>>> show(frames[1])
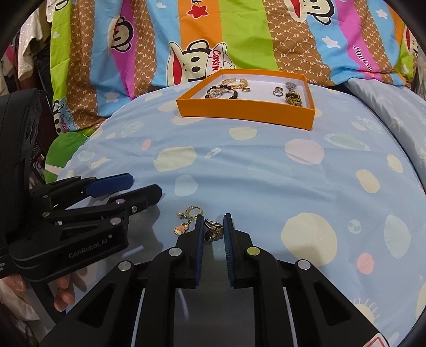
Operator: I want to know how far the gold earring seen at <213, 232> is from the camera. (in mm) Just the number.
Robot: 122
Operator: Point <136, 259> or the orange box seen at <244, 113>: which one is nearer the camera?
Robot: point <136, 259>
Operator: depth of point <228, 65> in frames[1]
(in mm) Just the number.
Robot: 404
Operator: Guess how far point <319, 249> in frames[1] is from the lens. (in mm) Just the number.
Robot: 97
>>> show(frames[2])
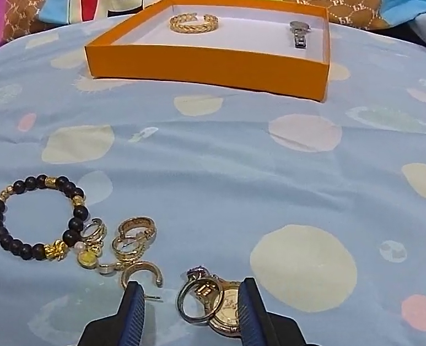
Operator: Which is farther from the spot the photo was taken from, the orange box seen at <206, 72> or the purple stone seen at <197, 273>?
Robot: orange box
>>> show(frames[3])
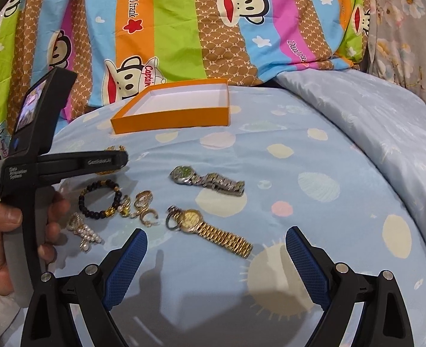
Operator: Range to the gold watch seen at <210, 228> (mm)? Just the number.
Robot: 148
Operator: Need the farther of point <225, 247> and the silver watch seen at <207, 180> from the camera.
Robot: silver watch seen at <207, 180>
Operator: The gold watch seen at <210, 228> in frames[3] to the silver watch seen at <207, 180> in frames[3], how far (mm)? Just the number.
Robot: 52
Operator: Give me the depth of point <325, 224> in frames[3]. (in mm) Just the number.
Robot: 140
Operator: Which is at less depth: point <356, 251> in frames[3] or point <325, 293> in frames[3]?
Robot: point <325, 293> in frames[3]
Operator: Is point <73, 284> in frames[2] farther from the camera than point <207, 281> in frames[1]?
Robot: Yes
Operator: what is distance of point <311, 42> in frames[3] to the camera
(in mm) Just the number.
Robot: 504
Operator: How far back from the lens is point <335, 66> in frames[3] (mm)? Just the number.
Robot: 529
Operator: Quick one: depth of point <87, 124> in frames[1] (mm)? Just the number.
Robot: 477
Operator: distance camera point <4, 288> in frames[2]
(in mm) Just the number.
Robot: 136
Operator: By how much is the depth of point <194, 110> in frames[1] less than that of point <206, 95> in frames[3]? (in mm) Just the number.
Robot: 168
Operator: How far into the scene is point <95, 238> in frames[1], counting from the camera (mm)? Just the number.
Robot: 67
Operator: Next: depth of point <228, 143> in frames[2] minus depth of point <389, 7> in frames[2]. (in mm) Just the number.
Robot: -190
